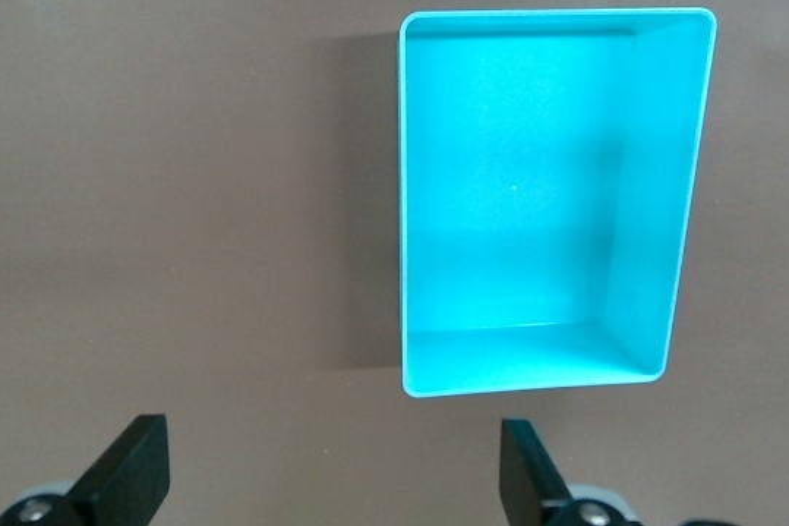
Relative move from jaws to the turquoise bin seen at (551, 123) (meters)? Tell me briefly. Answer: Estimate: 0.182 meters right, 0.112 meters up and 0.392 meters forward.
